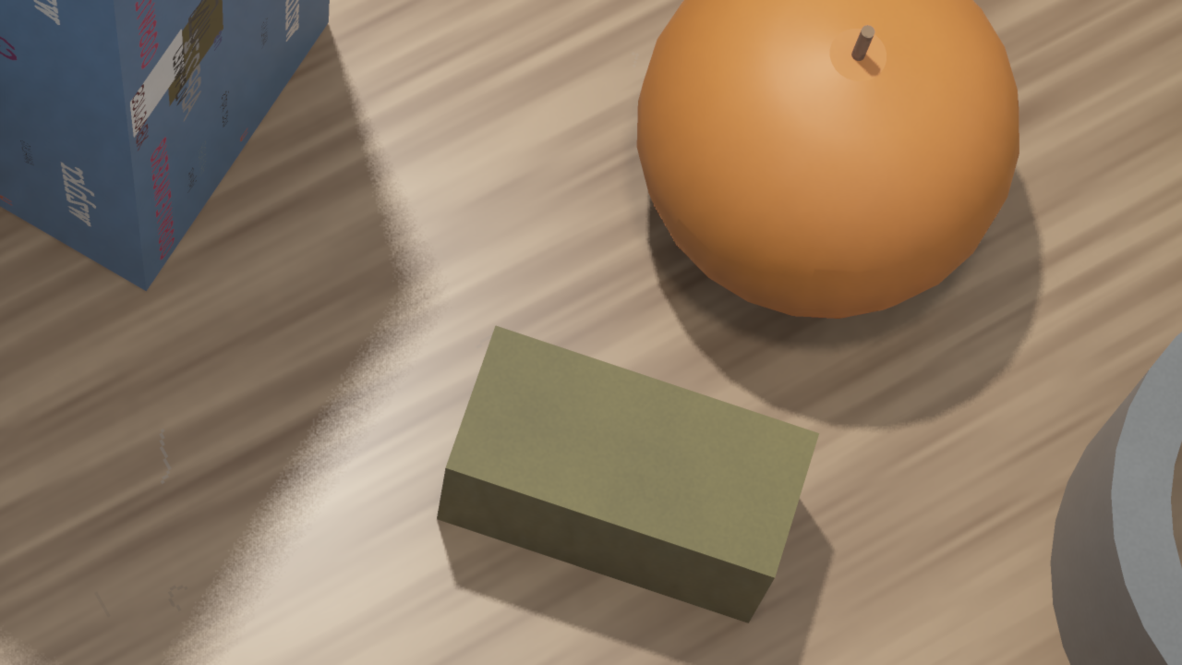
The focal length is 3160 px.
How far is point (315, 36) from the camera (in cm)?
63.8
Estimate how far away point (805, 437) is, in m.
0.587
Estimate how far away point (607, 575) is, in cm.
61.0
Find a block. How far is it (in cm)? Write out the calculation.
Position in the image: (625, 475)
Edges: (462, 421), (788, 530)
Apparent size = sqrt((788 - 462)^2 + (530 - 421)^2) = 344 px
True size ≈ 6.3 cm
Distance from the camera = focal length * true size / apparent size = 3160 * 6.3 / 344 = 57.9 cm
